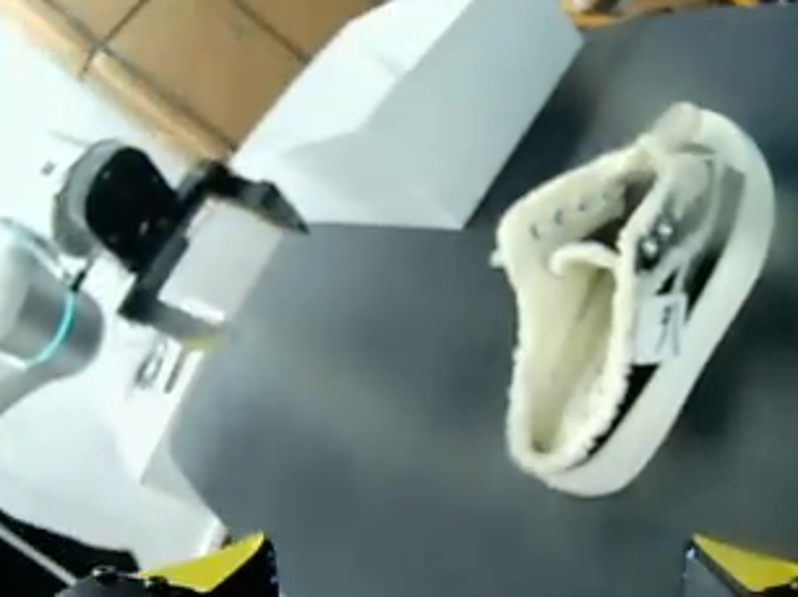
Would taping a card over the left half of the image leave the shoe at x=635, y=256 mostly uncovered? Answer: Yes
Should someone behind the camera, looking the same way, grab the shoe with their right or left hand to avoid reaching across their body? Answer: Right
